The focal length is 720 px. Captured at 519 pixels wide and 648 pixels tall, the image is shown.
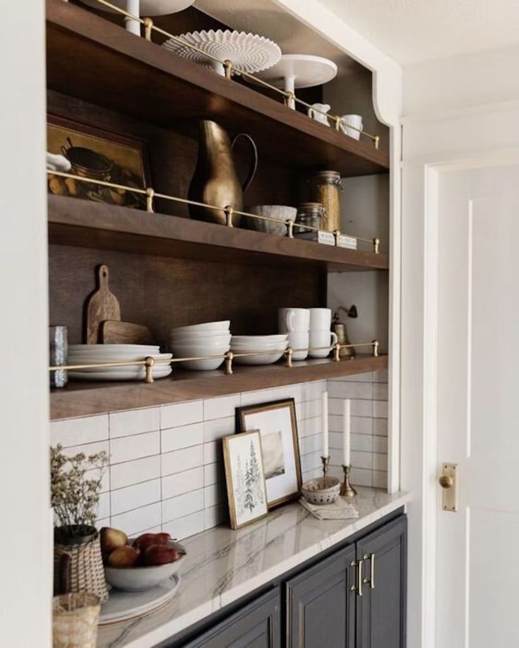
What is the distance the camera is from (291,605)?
6.14 ft

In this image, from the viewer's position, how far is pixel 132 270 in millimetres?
1846

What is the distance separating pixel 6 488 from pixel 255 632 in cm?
111

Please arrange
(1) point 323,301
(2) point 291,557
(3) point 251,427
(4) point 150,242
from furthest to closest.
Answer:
(1) point 323,301
(3) point 251,427
(2) point 291,557
(4) point 150,242

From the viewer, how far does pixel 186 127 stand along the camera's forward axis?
1920mm

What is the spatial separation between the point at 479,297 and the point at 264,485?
0.99 meters

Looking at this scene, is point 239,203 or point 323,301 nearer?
point 239,203

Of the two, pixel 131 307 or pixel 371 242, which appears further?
pixel 371 242

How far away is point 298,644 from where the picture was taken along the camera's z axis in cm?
189

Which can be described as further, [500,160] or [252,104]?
[500,160]

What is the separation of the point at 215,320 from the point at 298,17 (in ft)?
2.88

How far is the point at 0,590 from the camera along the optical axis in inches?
31.8

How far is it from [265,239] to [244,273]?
0.47 m

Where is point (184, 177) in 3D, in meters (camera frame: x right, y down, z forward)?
(-0.21, -0.41, 2.00)

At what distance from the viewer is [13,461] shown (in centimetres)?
82

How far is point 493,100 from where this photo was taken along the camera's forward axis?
239 centimetres

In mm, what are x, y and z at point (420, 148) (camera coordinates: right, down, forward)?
(562, -614, 2527)

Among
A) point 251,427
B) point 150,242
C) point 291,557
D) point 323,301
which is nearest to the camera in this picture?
point 150,242

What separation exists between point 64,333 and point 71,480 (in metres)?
0.32

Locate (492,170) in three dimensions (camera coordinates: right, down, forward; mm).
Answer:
(798, -525, 2479)

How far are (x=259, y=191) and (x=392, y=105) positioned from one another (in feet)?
1.88

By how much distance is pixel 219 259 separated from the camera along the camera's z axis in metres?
2.05

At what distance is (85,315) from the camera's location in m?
1.69
